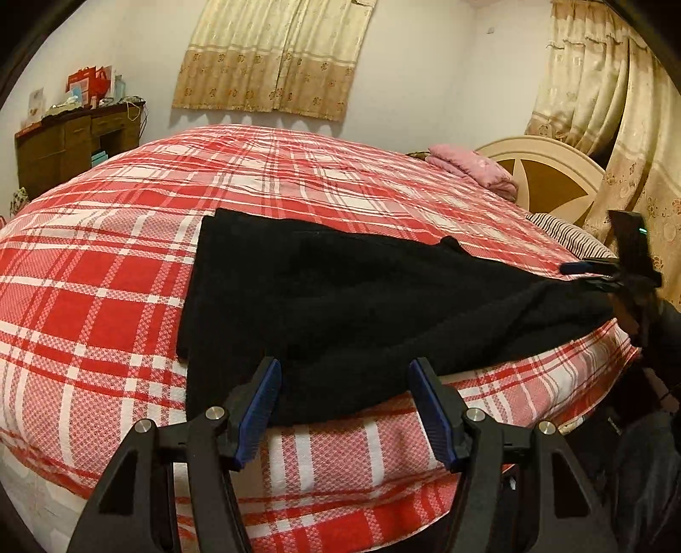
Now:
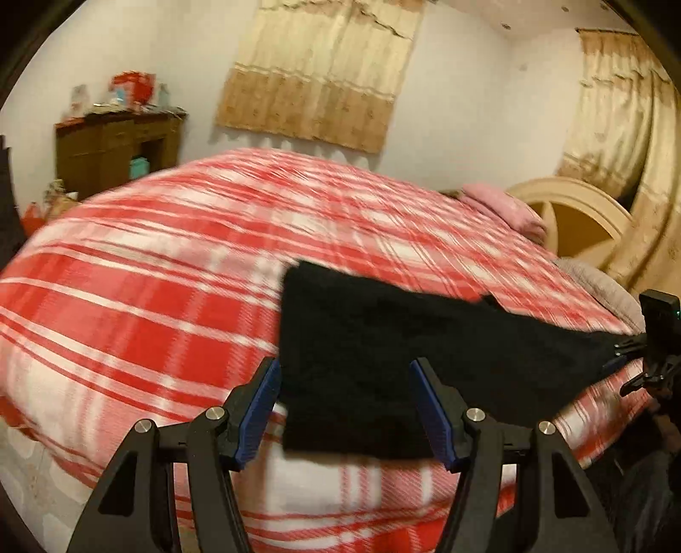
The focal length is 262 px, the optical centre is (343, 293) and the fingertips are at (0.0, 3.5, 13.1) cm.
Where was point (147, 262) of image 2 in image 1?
[75, 237]
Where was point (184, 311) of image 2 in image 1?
[101, 277]
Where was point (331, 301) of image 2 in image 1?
[253, 247]
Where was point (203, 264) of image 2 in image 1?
[126, 230]
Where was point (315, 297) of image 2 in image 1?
[236, 246]
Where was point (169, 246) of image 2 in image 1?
[98, 218]
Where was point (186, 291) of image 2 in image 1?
[106, 257]
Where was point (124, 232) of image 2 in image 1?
[63, 216]
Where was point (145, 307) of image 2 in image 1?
[67, 279]
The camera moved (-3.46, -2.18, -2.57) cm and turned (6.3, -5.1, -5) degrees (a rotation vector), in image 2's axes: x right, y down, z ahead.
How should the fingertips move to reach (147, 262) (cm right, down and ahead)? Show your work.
Match in image 1: (75, 237)
Lens distortion: too large to triangulate
Depth ≈ 16.5 cm
Right of the camera ≈ -15.7 cm
Down from the camera ≈ -2.5 cm
Offset = (right, down, depth) − fingertips = (-15.7, -2.5, 16.5) − (0.0, 3.5, 13.1) = (-15.7, -6.0, 3.4) cm
Between the fingers? no
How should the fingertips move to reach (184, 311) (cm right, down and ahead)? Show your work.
Match in image 1: (101, 277)
Lens distortion: too large to triangulate
Depth ≈ 15.1 cm
Right of the camera ≈ -10.6 cm
Down from the camera ≈ 1.2 cm
Offset = (right, down, depth) − fingertips = (-10.6, 1.2, 15.1) − (0.0, 3.5, 13.1) = (-10.6, -2.3, 2.0) cm
Between the fingers? no
